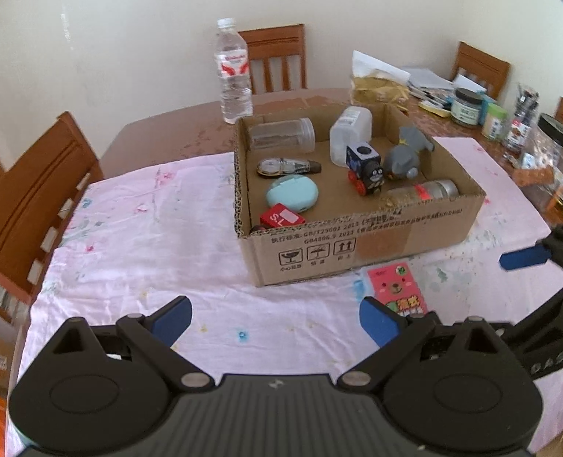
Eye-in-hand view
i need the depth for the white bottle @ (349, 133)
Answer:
about 324 millimeters
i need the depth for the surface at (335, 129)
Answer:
about 329 millimeters
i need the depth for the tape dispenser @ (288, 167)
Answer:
about 355 millimeters
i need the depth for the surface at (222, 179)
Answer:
about 384 millimeters
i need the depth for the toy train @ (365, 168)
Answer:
about 291 millimeters
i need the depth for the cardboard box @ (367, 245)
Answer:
about 237 millimeters
